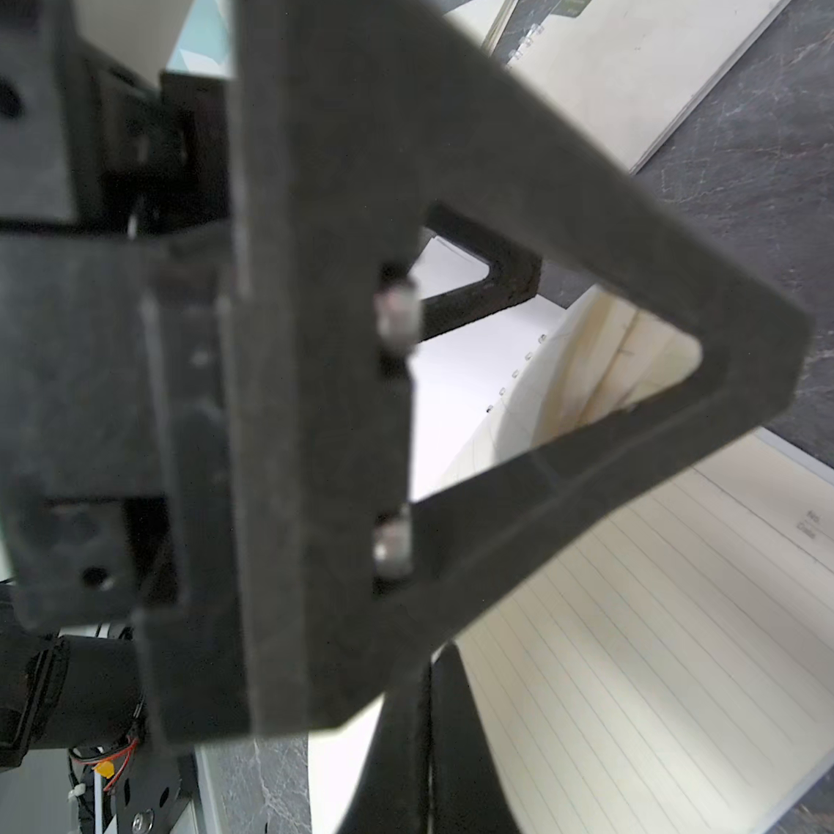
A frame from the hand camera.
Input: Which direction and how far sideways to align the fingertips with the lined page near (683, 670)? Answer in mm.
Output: right 79
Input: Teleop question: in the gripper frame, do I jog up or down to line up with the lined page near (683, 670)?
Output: down
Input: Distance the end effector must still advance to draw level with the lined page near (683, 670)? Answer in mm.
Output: 43
